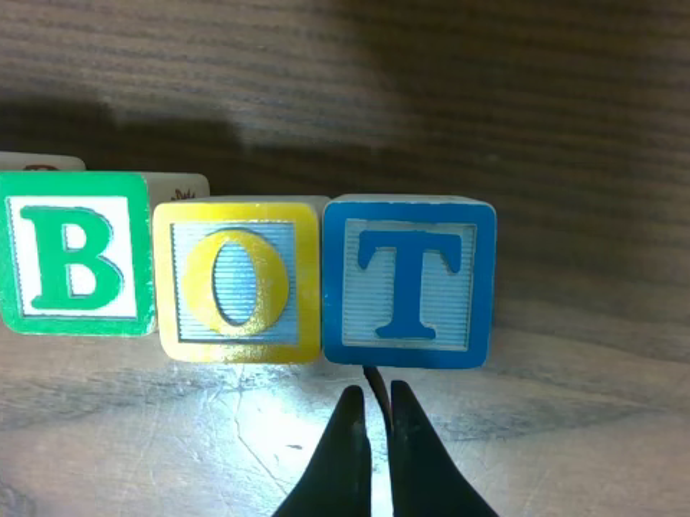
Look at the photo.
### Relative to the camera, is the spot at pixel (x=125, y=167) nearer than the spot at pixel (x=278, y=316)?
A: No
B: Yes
A

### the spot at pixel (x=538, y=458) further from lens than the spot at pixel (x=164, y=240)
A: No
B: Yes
B

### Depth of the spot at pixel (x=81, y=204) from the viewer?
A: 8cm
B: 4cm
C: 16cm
A

